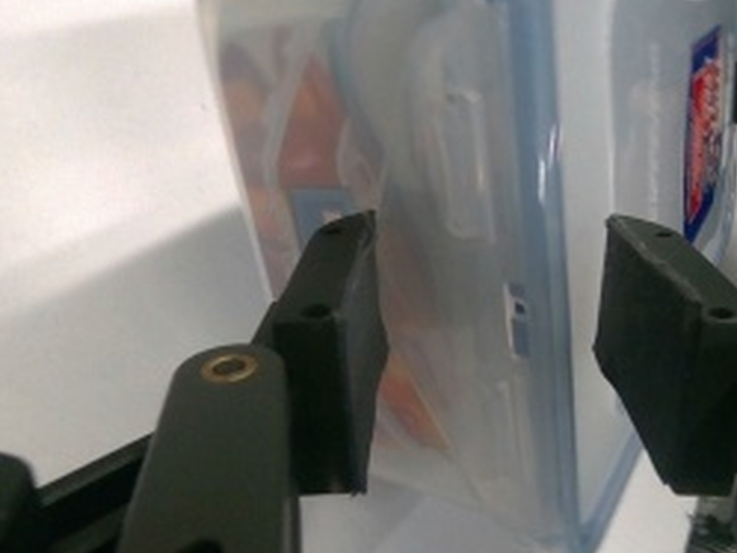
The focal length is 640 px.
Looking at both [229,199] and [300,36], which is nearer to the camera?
[300,36]

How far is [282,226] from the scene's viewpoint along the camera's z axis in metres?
0.148

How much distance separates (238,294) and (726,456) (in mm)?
118

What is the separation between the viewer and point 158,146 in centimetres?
17.5

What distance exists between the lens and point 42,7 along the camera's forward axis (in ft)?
0.590

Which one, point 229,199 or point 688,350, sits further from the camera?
point 229,199

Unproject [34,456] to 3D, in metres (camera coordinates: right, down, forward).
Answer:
(-0.060, 0.033, 0.124)

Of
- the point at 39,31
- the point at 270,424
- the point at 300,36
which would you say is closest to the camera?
the point at 270,424

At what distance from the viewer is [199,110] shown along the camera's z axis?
0.190 m

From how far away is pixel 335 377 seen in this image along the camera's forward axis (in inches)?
3.28

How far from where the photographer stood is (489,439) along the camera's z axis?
126 mm

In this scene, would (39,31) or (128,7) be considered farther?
(128,7)

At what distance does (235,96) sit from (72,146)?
50mm

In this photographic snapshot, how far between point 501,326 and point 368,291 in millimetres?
26

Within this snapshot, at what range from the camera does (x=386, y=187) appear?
0.393 feet

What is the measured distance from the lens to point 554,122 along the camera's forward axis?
0.095m

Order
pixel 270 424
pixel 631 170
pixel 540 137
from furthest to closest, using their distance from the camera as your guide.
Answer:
pixel 631 170 → pixel 540 137 → pixel 270 424

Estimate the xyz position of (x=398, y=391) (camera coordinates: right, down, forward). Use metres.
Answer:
(0.007, 0.025, 0.141)

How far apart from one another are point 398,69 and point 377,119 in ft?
0.037

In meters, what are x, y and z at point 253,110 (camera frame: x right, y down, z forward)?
(-0.023, -0.034, 0.136)

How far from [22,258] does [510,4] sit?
111 millimetres

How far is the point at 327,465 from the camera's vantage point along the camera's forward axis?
0.282 ft

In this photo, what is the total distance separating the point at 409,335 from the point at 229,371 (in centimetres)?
5.9
